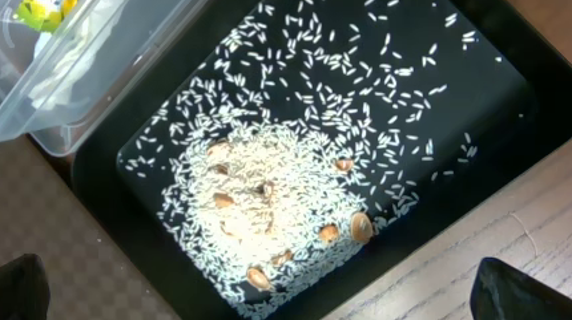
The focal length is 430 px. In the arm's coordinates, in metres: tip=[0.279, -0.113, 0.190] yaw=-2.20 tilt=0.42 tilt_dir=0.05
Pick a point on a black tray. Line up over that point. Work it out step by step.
Black tray: pixel (540, 94)
Spot straight below the gripper: (336, 160)
Gap right in the picture: about 0.115 m
Gap up in the picture: about 0.044 m
Picture right, in the arm's axes = (cos(yaw), sin(yaw)) = (cos(-2.20), sin(-2.20)) = (-0.589, -0.808)
Picture up, in the arm's axes = (-sin(yaw), cos(yaw)) = (0.808, -0.589)
Move = gap right * picture right + gap up * picture up = 0.115 * (-0.589, -0.808) + 0.044 * (0.808, -0.589) = (-0.032, -0.119) m
Goal = tip + move = (0.279, -0.113) + (-0.032, -0.119) = (0.247, -0.232) m
Length of the move = sqrt((-0.032)^2 + (-0.119)^2) = 0.123 m
Lined up before the move (within 0.02 m)? 0.123 >= 0.02, so no
